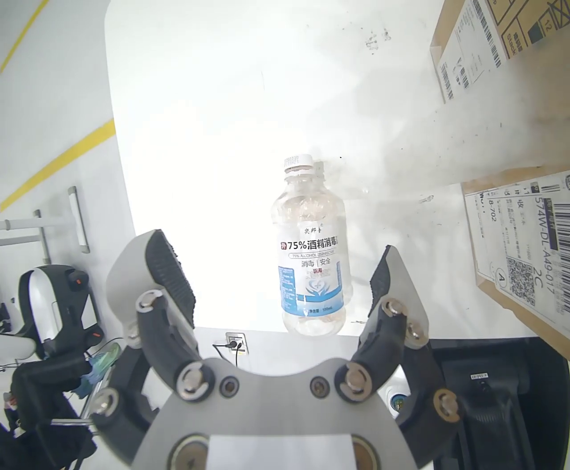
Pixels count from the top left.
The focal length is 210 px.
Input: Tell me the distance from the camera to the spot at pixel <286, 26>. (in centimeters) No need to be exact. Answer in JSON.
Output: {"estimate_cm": 23}
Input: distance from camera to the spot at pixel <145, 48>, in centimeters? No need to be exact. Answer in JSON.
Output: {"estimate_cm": 30}
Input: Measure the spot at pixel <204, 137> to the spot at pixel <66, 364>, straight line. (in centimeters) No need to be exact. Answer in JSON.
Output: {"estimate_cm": 178}
